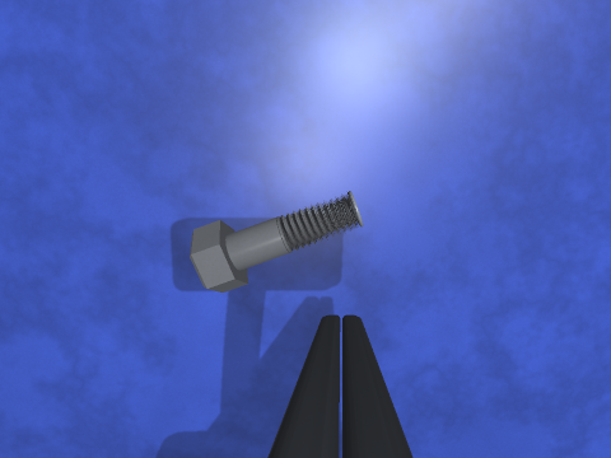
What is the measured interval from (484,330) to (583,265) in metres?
0.055

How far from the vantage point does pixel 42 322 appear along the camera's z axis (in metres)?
0.173

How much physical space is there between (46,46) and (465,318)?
209 mm

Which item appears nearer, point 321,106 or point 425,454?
point 321,106

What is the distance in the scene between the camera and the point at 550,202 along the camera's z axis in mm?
155

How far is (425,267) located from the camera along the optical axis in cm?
16.3

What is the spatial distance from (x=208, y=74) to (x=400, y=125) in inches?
3.15

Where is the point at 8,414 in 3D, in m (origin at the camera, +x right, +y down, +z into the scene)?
(-0.139, 0.087, 0.184)

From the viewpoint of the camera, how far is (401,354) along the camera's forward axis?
172 mm

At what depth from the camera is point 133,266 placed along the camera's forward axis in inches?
6.55

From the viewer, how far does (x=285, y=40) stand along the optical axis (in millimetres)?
145

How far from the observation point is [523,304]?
6.51 inches

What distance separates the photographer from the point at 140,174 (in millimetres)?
158

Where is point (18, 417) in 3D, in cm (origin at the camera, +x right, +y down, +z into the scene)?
(-13.4, 8.9, 18.4)

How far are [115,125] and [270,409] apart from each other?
0.145 m
